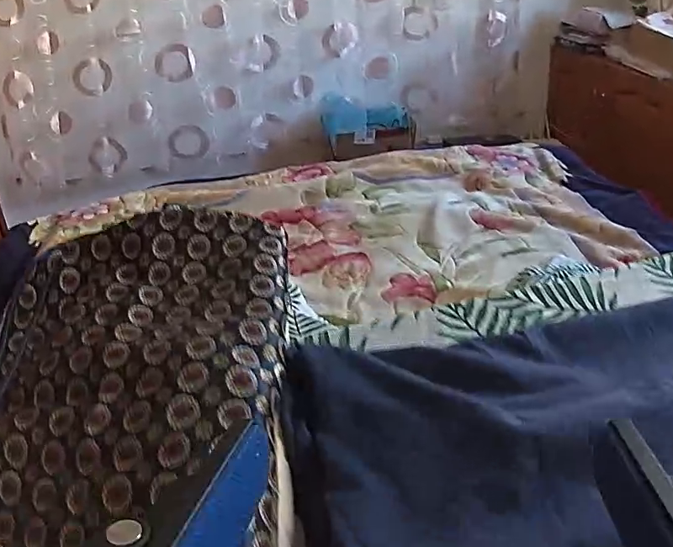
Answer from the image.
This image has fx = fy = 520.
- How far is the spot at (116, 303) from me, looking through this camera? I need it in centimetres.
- About 28.1 centimetres.
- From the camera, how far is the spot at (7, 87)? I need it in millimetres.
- Maybe 1579 millimetres.
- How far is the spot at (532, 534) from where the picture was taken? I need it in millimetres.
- Estimated at 212 millimetres.
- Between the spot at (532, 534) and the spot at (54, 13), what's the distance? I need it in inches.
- My estimate is 79.6 inches.
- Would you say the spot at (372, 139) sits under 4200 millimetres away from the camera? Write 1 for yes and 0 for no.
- 1
